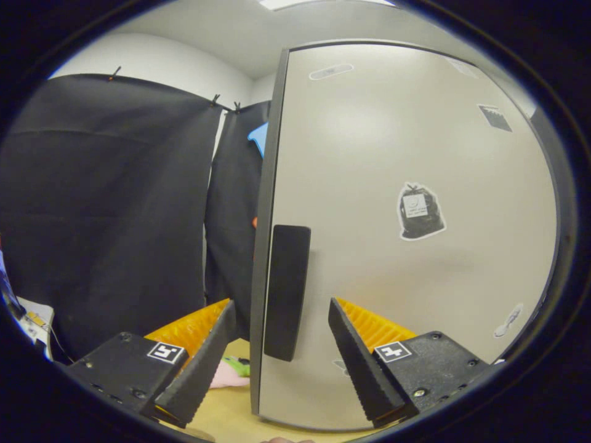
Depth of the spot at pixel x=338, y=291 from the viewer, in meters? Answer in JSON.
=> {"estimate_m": 0.160}
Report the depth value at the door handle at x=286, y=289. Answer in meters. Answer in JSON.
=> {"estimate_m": 0.148}
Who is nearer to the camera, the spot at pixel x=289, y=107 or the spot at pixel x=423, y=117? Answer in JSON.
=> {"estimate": "spot at pixel x=423, y=117"}
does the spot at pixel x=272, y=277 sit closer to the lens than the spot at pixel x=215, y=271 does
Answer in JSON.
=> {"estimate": true}
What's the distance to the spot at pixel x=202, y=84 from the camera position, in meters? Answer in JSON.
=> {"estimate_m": 0.966}
